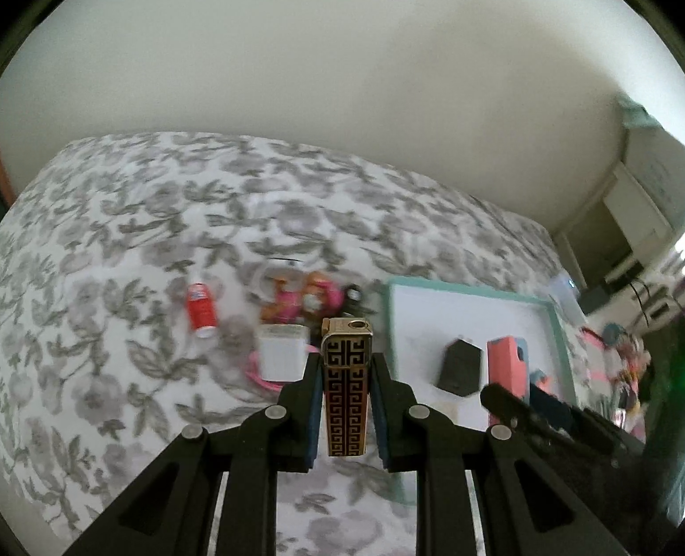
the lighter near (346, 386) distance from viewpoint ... 108 millimetres
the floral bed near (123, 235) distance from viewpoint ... 271 millimetres
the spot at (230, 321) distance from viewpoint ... 250 millimetres
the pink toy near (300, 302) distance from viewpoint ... 244 millimetres
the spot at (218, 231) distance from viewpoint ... 298 millimetres
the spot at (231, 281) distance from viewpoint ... 275 millimetres
